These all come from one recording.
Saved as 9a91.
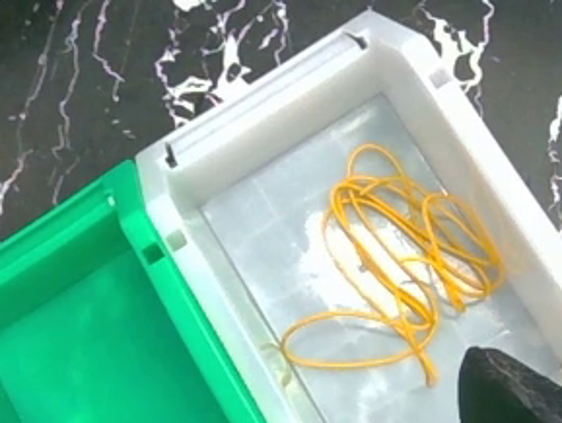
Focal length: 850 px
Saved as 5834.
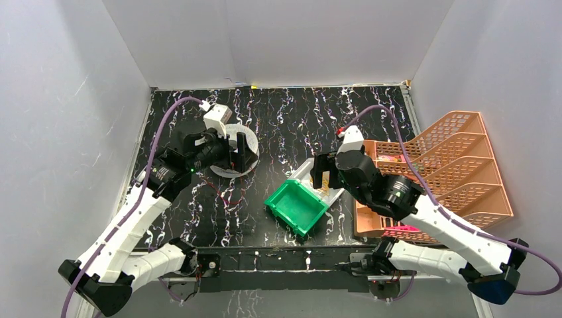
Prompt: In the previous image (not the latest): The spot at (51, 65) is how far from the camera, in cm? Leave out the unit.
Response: 41.8

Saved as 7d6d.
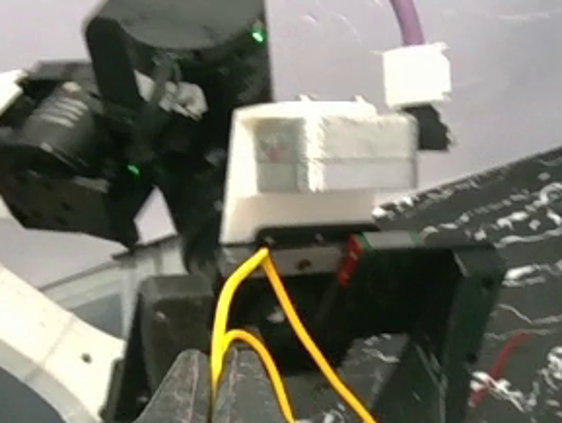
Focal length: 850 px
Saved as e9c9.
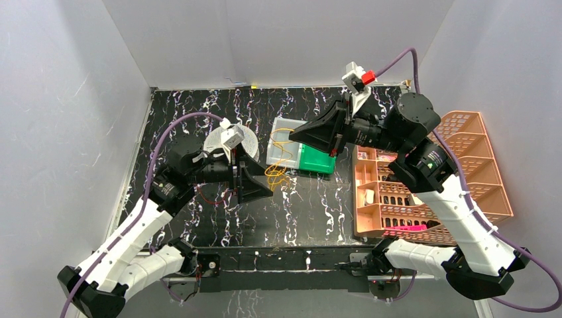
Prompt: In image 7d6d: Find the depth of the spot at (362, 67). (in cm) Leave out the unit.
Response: 84.2

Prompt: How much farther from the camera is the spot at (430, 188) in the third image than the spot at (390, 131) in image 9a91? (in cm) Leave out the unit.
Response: 51.2

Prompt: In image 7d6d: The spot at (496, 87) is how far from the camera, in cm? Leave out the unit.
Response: 88.1

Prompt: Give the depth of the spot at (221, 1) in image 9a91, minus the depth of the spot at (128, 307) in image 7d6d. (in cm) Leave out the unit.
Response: -47.3

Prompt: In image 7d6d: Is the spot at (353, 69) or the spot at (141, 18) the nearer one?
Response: spot at (141, 18)

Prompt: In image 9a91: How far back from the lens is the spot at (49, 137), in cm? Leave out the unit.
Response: 41.0

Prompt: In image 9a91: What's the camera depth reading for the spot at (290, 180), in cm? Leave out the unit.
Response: 38.7

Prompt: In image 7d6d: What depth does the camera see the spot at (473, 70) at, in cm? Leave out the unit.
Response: 86.5

